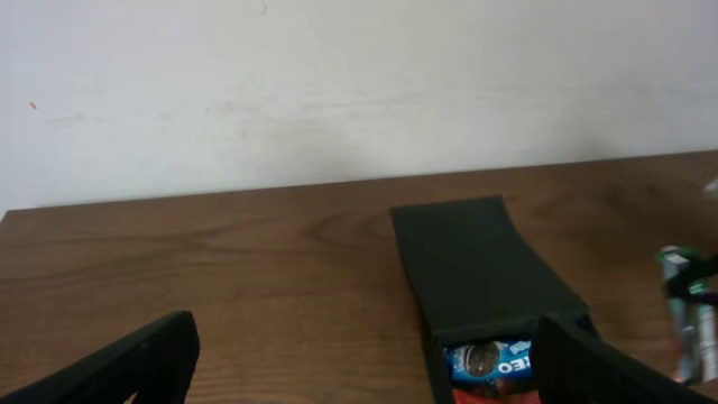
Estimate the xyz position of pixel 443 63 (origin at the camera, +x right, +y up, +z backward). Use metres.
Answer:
(0.126, 0.212, -0.556)

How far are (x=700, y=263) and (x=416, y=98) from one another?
1.344ft

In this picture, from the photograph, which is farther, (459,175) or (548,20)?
(459,175)

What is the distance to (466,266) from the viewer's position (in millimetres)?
528

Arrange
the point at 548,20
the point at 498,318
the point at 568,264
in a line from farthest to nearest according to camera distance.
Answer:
the point at 568,264, the point at 548,20, the point at 498,318

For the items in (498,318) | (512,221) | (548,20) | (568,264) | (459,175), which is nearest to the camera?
(498,318)

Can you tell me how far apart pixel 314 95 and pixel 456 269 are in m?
0.341

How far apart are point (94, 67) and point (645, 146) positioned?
96.5cm

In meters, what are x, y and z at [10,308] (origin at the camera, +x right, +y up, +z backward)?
(-0.507, -0.153, -0.522)

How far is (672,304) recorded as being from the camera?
1.150 feet

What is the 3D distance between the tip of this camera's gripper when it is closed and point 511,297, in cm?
43.1

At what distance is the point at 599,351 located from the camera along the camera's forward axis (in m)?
0.071

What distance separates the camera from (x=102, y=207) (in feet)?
2.086

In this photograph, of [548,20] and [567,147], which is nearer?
[548,20]

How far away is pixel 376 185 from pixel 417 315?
0.247m

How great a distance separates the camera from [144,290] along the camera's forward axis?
1.778 feet

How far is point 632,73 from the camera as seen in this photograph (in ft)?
1.958

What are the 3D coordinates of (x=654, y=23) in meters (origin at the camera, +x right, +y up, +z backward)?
(0.440, 0.269, -0.541)

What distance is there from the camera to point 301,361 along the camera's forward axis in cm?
48.2

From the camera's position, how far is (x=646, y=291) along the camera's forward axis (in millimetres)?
546

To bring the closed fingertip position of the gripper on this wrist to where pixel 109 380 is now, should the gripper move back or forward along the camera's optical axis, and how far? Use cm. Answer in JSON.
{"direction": "back", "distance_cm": 3.1}

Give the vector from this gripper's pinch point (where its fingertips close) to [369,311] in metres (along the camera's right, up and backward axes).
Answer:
(0.013, -0.123, -0.430)

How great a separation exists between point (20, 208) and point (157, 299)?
378mm

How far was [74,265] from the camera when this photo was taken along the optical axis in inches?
22.22

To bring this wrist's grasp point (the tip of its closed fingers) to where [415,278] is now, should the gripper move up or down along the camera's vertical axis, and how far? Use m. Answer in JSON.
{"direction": "down", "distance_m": 0.074}

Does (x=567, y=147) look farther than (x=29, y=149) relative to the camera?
Yes

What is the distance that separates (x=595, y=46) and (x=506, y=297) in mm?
414
